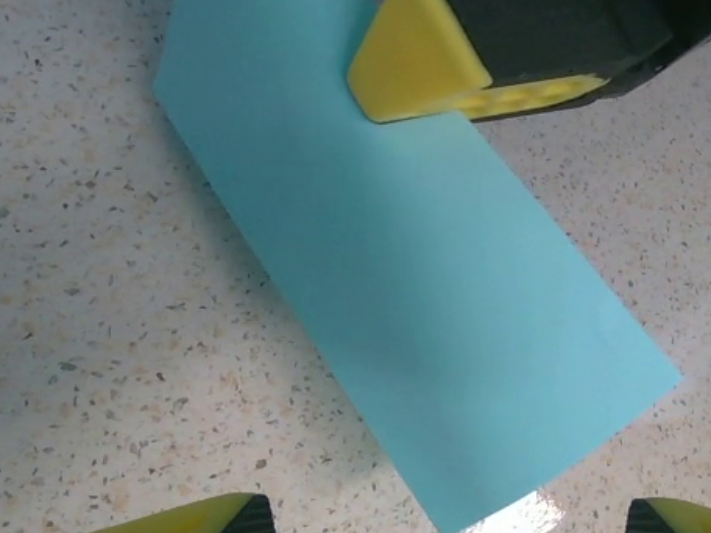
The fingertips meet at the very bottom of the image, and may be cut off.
Q1. How much more must the gripper move forward for its fingers to be level with the pale blue paper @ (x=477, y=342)?
(a) 53 millimeters
(b) 80 millimeters
(c) 35 millimeters
A1. (b)

Q2. Hey, is the hand aimed at the pale blue paper to within about 41 millimeters?
(a) No
(b) Yes
A2. (b)

